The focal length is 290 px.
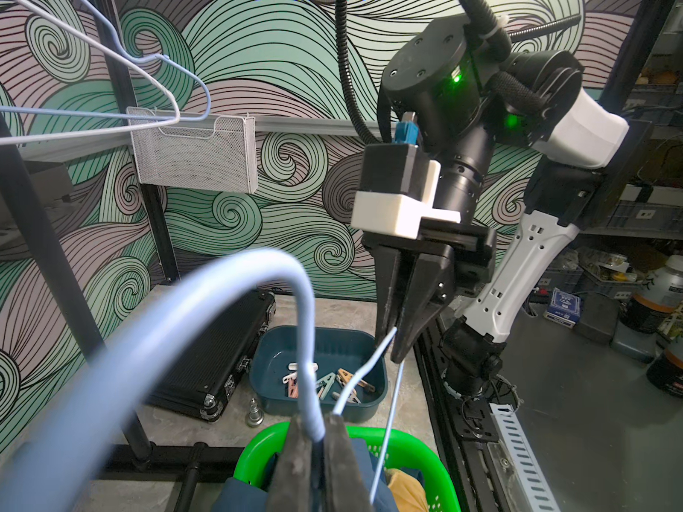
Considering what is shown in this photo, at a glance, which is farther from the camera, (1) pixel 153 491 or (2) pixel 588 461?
(2) pixel 588 461

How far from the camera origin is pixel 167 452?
405 mm

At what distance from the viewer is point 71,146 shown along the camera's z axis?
0.48m

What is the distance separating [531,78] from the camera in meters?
0.25

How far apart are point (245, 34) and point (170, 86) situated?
210mm

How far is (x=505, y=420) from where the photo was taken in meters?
0.54

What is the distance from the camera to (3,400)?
1.397 ft

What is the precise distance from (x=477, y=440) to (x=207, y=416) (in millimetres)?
457

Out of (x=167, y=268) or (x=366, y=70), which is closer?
(x=366, y=70)

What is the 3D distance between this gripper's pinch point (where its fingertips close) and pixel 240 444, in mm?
467

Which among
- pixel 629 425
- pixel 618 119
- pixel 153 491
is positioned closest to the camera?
pixel 618 119

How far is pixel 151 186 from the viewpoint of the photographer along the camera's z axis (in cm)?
71.3

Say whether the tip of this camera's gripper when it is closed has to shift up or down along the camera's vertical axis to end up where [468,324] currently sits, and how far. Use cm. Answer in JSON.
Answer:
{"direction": "down", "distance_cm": 5.8}

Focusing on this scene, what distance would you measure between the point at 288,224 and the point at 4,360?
605 millimetres

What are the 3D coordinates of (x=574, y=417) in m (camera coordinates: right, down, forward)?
(0.423, 0.278, 0.567)

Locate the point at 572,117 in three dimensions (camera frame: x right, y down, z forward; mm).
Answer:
(213, -121, 295)

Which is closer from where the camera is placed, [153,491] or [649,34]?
[153,491]

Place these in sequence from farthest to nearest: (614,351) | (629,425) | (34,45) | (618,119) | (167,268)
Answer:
(167,268) → (614,351) → (629,425) → (34,45) → (618,119)

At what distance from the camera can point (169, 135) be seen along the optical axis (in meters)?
0.59

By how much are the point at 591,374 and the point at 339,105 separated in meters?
0.76

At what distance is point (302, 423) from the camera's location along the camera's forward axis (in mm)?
78

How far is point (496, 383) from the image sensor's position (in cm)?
60.3

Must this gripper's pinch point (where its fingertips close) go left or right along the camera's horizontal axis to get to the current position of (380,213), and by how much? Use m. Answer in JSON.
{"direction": "right", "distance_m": 0.030}

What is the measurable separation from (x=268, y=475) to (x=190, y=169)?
0.58 m

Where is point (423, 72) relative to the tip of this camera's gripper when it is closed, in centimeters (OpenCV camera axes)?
(6.6, -17.2, 11.6)

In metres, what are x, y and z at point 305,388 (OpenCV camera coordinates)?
(-0.010, 0.034, 0.077)

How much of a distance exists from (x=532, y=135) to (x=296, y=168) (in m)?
0.54
